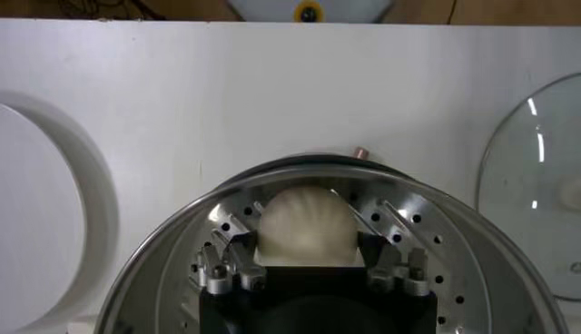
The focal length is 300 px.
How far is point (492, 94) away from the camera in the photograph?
36.6cm

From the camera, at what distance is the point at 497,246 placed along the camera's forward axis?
18.2cm

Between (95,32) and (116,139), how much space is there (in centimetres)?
13.4

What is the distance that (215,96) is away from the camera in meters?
0.378

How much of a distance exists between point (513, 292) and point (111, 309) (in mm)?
273

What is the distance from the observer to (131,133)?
0.388 m

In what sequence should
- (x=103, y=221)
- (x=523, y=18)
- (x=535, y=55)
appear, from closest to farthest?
(x=535, y=55)
(x=103, y=221)
(x=523, y=18)

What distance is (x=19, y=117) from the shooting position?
36.7 centimetres

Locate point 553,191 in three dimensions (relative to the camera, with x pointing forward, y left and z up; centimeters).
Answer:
(37.5, -33.0, -2.3)

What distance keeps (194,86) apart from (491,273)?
36.6 cm

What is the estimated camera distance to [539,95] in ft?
1.179

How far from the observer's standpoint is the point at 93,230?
1.340ft

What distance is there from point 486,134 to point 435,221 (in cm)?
20.4

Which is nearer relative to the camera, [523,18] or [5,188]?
[5,188]

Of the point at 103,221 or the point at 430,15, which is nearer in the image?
the point at 103,221

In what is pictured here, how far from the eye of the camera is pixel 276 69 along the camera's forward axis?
14.63 inches

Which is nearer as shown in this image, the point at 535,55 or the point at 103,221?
the point at 535,55

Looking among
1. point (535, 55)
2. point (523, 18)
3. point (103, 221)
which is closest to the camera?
point (535, 55)

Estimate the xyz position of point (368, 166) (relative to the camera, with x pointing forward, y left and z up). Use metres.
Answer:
(0.175, -0.044, 0.004)

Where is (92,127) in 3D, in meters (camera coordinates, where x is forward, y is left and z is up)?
(0.388, 0.263, 0.059)

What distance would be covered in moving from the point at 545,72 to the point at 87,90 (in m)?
0.572

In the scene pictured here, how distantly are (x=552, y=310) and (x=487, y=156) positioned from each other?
0.236 metres

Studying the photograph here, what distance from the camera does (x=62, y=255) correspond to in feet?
1.321
